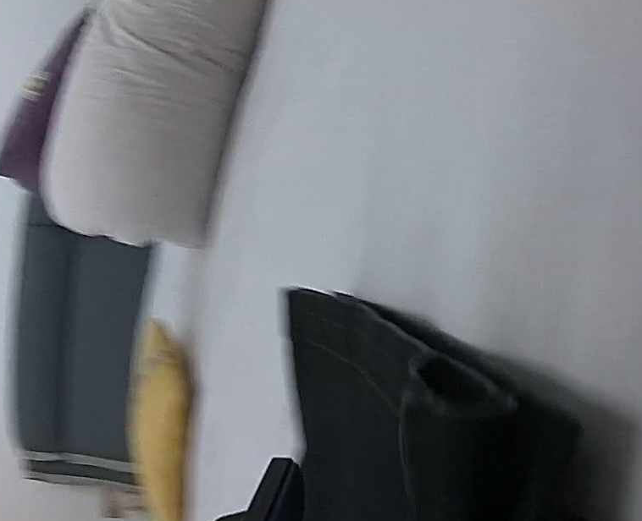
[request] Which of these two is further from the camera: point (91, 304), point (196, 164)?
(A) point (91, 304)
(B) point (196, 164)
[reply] A
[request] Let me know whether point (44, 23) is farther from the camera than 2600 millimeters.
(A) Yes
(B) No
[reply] B
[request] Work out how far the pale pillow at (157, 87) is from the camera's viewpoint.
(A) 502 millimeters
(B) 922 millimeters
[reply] B
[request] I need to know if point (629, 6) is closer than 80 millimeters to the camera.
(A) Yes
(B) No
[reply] B
